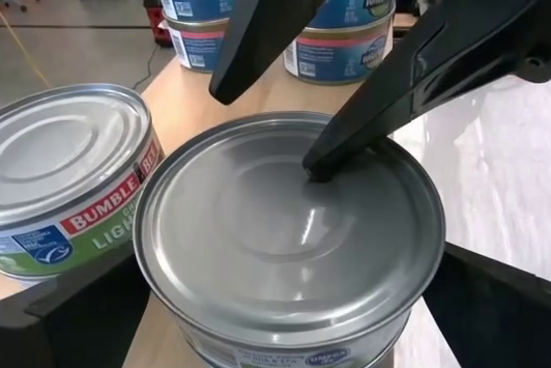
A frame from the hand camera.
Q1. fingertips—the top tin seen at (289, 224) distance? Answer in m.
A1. 0.016 metres

